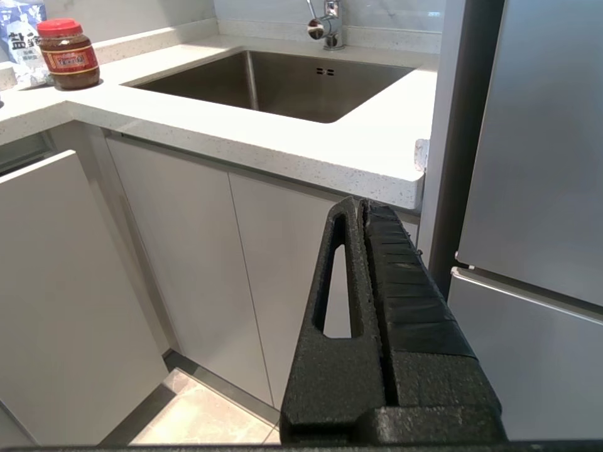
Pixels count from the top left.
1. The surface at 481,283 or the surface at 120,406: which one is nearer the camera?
The surface at 481,283
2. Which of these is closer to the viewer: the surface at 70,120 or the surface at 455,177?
The surface at 455,177
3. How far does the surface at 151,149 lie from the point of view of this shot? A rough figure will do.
733 mm
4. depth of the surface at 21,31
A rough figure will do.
796 mm
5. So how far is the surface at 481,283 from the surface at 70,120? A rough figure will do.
771 mm
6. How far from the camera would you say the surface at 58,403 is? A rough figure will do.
889 mm
